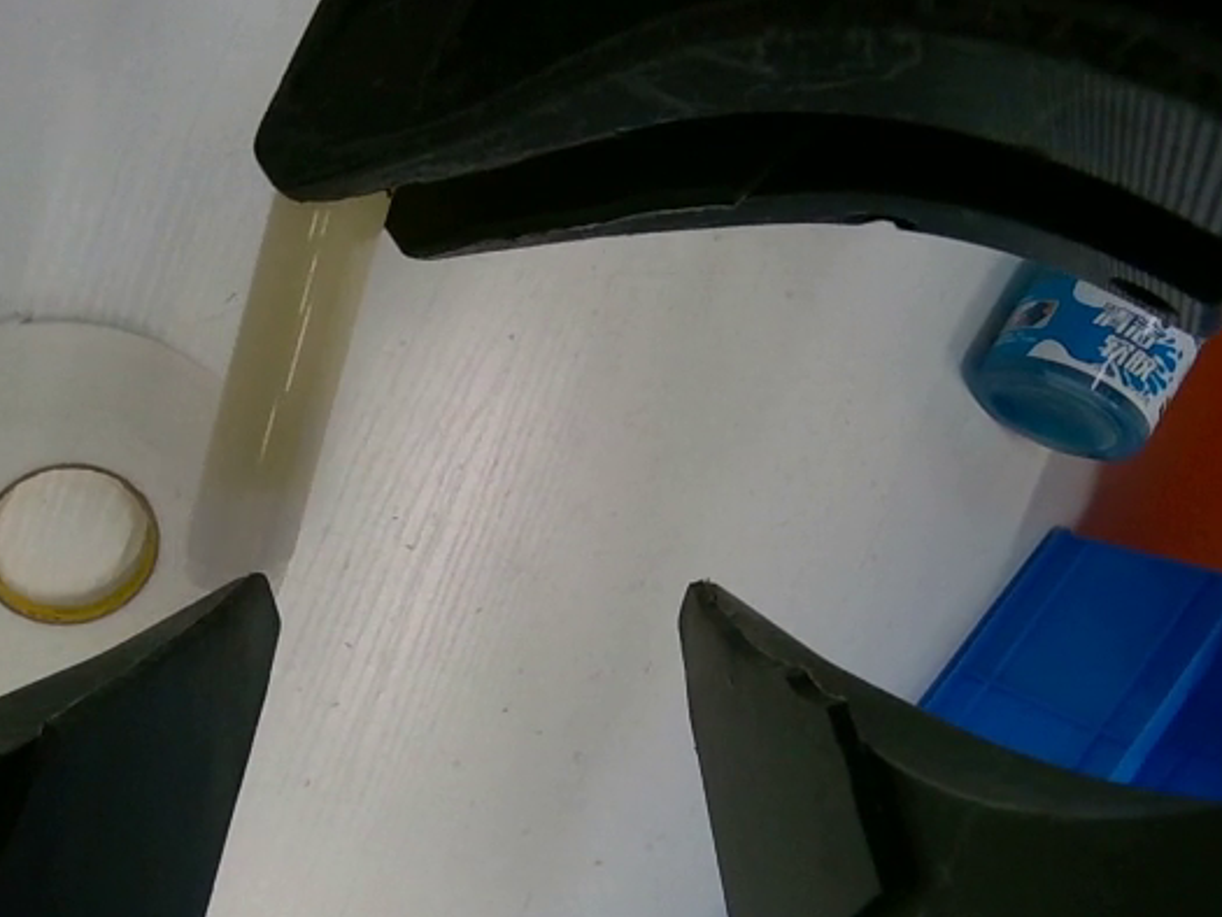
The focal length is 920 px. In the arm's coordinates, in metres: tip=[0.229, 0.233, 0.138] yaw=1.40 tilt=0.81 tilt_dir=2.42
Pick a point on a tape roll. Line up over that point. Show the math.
Tape roll: pixel (3, 489)
Spot straight below the gripper: (278, 471)
Error right in the picture ≈ -0.068 m
Error up in the picture ≈ 0.002 m
Picture right, in the arm's axes = (cos(yaw), sin(yaw)) = (cos(1.40), sin(1.40)) = (0.170, 0.985)
Picture up, in the arm's axes = (-sin(yaw), cos(yaw)) = (-0.985, 0.170)
Move = error right * picture right + error up * picture up = -0.068 * (0.170, 0.985) + 0.002 * (-0.985, 0.170) = (-0.014, -0.067) m
New position = tip + move = (0.229, 0.233) + (-0.014, -0.067) = (0.215, 0.166) m
Distance to move = sqrt((-0.014)^2 + (-0.067)^2) = 0.068 m
Already lined up (within 0.02 m)? 0.068 >= 0.02, so no
